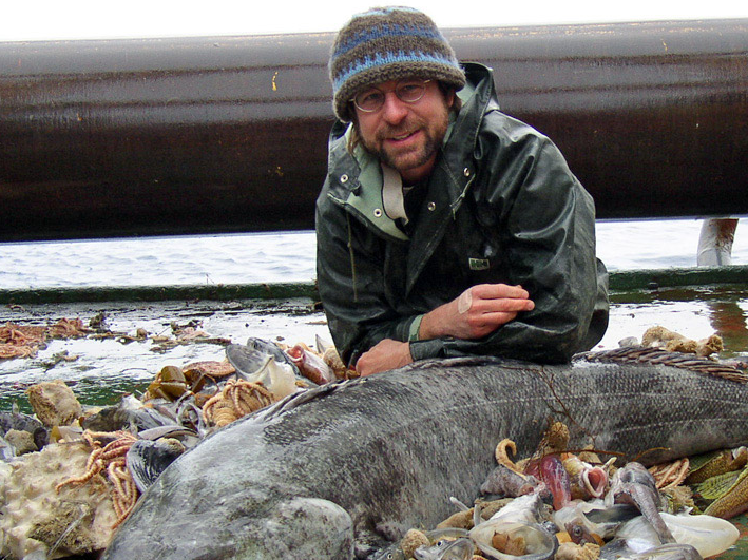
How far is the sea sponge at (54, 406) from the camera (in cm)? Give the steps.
Opposite edges: (45, 381), (67, 425)
Actual span ≈ 22.9 cm
Span in pixels = √((67 − 45)² + (425 − 381)²) = 49 px
Focal length ≈ 930 px
Depth = focal length × actual span ÷ span in pixels = 930 × 22.9 ÷ 49 = 434.6 cm
